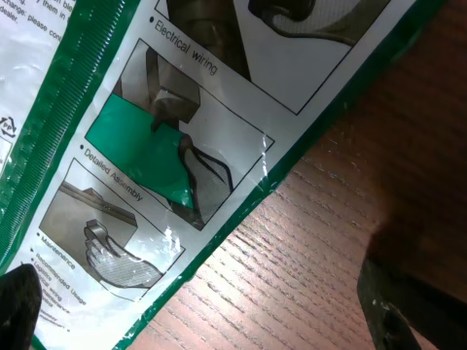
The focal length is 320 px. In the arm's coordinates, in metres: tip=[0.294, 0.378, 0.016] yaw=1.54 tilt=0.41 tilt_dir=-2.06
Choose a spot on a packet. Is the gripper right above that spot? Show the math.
Packet: at (138, 111)
Going straight down, the gripper lands at: (213, 258)
Gap right in the image ~ -0.026 m
Gap up in the image ~ 0.051 m
Image right, in the arm's axes = (cos(yaw), sin(yaw)) = (cos(1.54), sin(1.54)) = (0.031, 1.000)
Image up, in the arm's axes = (-sin(yaw), cos(yaw)) = (-1.000, 0.031)
Move = gap right * image right + gap up * image up = -0.026 * (0.031, 1.000) + 0.051 * (-1.000, 0.031) = (-0.052, -0.024) m
Target = tip + move = (0.294, 0.378) + (-0.052, -0.024) = (0.242, 0.354) m
Distance to move = sqrt((-0.052)**2 + (-0.024)**2) = 0.057 m
Lined up (within 0.02 m)? 0.057 >= 0.02, so no
